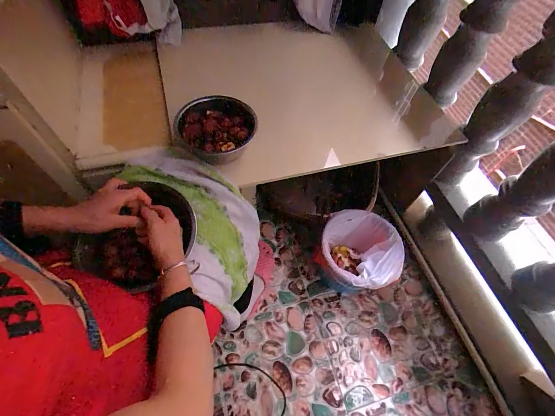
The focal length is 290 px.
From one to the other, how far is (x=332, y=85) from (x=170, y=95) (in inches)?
27.25

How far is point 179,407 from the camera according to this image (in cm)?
28.0

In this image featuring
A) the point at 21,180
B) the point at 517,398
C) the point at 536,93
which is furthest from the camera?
the point at 517,398

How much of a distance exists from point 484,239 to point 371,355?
45.4 centimetres

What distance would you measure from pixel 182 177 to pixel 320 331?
1.942 feet

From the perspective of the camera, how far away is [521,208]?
0.722 meters

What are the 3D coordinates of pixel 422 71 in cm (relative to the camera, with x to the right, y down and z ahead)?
(50.8, -47.9, 100.9)

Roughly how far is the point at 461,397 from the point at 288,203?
2.411ft

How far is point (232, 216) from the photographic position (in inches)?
23.16

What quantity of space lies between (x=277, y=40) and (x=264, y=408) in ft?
3.675

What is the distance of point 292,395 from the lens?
29.69 inches

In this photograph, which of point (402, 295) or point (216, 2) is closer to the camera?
point (216, 2)

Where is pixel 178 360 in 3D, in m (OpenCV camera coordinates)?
(-0.107, 0.165, 0.312)

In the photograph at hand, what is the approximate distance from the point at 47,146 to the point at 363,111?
1.148 metres

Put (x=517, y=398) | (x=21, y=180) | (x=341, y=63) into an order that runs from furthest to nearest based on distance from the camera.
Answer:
1. (x=341, y=63)
2. (x=517, y=398)
3. (x=21, y=180)

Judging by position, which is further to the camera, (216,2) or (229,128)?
(216,2)

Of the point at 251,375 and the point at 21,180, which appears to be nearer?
the point at 21,180

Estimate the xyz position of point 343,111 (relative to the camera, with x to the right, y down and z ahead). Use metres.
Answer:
(0.305, -0.447, 1.328)

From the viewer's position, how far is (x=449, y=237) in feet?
3.132

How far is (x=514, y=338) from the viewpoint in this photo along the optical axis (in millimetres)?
828

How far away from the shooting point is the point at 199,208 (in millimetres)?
548

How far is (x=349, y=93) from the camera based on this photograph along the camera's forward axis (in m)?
1.247

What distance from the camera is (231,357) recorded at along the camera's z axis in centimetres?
79.2
